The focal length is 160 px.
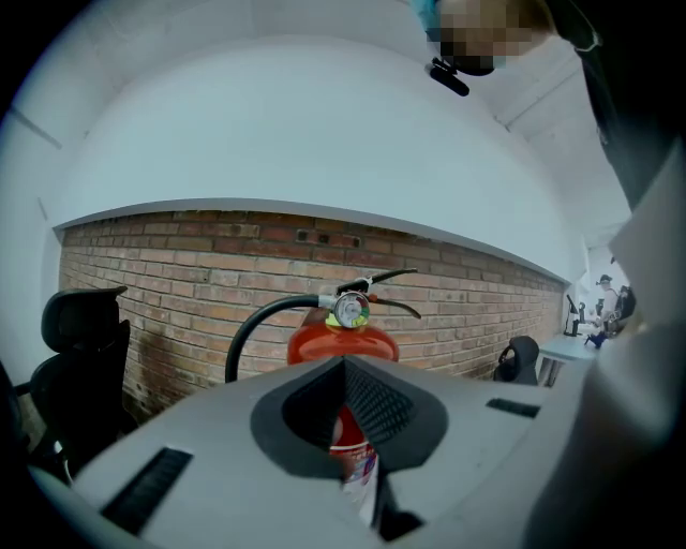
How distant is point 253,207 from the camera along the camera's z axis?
0.449 metres

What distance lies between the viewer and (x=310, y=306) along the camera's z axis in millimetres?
176

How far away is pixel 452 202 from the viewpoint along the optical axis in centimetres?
50.1

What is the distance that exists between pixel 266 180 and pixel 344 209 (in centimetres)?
23.8

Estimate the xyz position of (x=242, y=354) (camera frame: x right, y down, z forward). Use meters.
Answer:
(-0.349, 0.275, 0.483)

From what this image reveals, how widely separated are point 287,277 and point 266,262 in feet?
0.300

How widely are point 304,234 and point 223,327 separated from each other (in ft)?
1.442

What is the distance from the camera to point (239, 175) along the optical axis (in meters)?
0.379

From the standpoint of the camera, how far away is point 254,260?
51.8 centimetres

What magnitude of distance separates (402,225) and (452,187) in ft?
0.913

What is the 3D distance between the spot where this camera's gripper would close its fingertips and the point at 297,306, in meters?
0.086

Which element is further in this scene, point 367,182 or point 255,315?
point 367,182

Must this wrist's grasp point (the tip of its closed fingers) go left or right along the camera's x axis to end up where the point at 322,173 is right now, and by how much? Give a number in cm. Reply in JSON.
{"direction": "left", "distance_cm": 6.7}

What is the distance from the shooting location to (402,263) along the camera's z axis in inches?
24.16

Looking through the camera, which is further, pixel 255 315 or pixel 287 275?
pixel 287 275

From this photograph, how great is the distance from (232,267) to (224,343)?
27.2 centimetres

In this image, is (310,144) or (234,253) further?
(234,253)

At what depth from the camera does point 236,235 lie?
0.509 meters

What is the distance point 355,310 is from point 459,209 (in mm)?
615

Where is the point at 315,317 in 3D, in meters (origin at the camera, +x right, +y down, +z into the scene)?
(-0.032, 0.051, 0.190)

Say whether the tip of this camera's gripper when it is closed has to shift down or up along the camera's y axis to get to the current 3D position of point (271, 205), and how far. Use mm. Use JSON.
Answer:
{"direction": "up", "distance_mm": 261}

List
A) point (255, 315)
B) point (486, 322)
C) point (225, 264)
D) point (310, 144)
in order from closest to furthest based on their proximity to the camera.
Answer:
point (255, 315) < point (310, 144) < point (225, 264) < point (486, 322)

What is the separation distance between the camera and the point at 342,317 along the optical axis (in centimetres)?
15.8

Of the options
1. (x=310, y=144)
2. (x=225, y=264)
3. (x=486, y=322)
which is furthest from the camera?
(x=486, y=322)

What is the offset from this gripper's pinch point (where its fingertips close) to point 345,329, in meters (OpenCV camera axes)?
(-0.005, 0.002, 0.050)

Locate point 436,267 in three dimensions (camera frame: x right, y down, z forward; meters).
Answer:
(0.407, -0.036, 0.644)

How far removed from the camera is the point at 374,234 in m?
0.599
